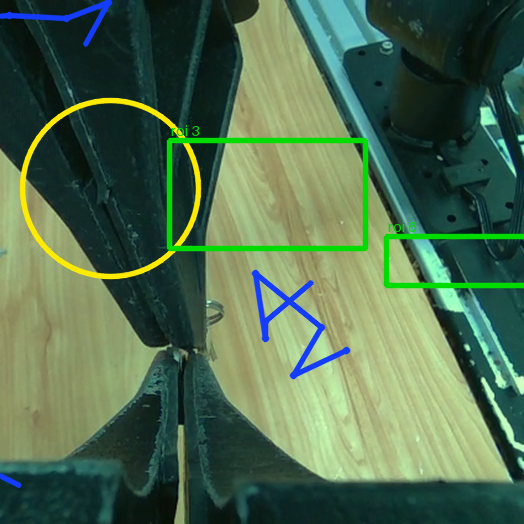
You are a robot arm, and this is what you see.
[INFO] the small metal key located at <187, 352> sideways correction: right: 0.001 meters
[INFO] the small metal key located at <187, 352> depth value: 0.134 meters
